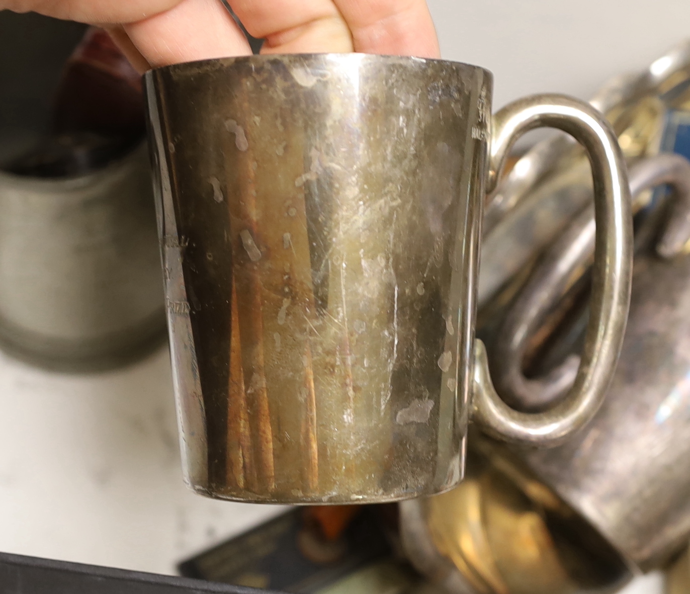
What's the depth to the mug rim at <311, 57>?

The distance between the lens and the mug rim at <311, 57> is 20.0 cm.

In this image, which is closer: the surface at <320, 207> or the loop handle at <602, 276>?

Weighing the surface at <320, 207> against the loop handle at <602, 276> for camera distance, the nearer is the surface at <320, 207>.

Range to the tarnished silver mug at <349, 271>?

The distance from the camera to the tarnished silver mug at <349, 271> is 20.7 cm.

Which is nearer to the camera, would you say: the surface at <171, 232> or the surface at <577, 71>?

Between the surface at <171, 232> and the surface at <577, 71>, the one closer to the camera is the surface at <171, 232>.

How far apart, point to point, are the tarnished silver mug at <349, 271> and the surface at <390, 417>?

The tarnished silver mug at <349, 271> and the surface at <390, 417> sit about 3.3 cm from each other.

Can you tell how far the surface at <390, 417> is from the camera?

The estimated depth of the surface at <390, 417> from the camera is 21.4 cm.

